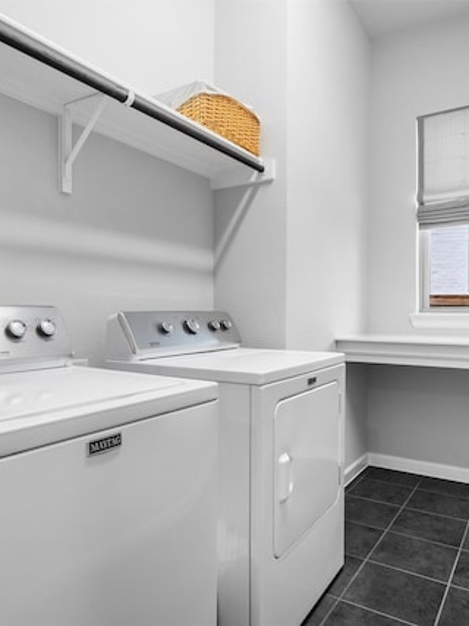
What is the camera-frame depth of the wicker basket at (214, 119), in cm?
182.1
